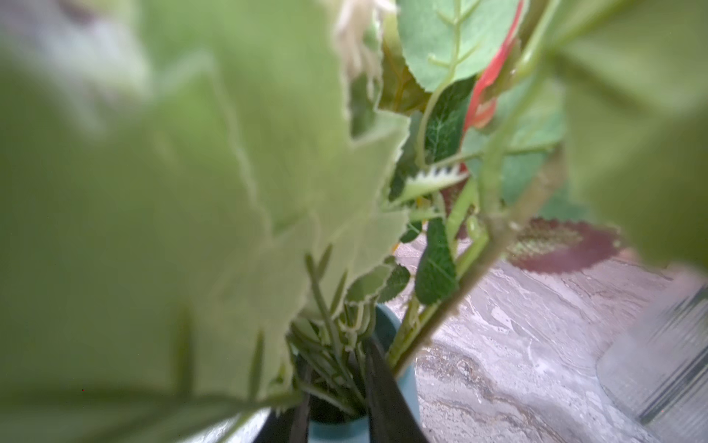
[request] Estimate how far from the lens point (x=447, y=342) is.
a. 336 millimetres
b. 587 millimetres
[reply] a.
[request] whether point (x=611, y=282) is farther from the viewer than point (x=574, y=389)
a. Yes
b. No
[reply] a.
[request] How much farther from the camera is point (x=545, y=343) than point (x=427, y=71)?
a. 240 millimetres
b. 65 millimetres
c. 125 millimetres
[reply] a.
